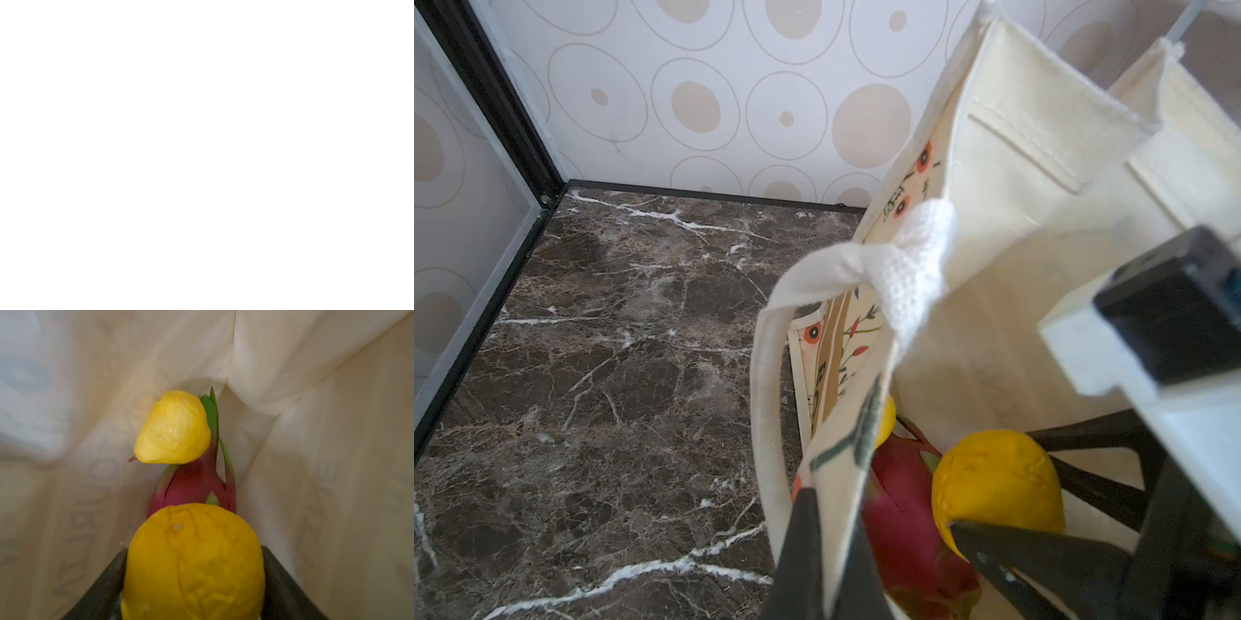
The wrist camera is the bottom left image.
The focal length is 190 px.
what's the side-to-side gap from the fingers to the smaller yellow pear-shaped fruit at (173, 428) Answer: Left by 1.3 cm
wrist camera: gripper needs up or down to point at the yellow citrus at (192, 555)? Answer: Up
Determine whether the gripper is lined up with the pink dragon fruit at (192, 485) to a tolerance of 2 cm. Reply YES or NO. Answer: YES
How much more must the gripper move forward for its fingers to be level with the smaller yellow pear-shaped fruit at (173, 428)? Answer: Approximately 5.9 cm
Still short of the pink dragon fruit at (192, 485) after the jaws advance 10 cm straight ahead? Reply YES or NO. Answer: NO
